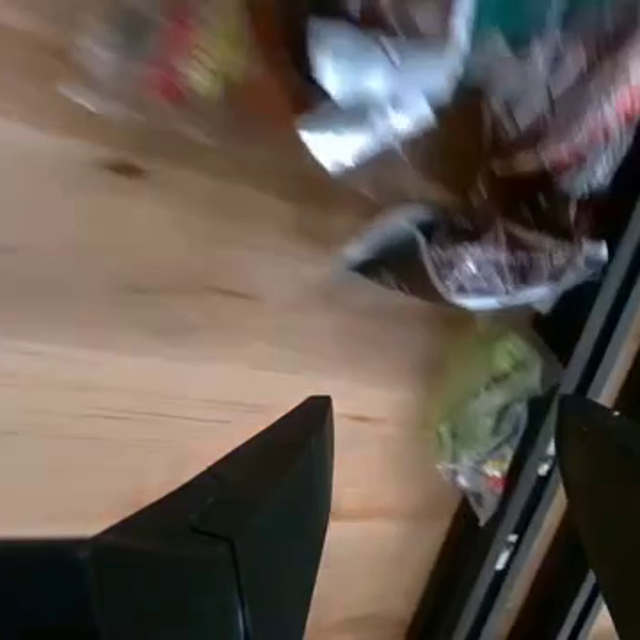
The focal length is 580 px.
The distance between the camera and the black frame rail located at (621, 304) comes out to 18cm.
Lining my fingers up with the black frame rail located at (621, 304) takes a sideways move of 6cm to the right.
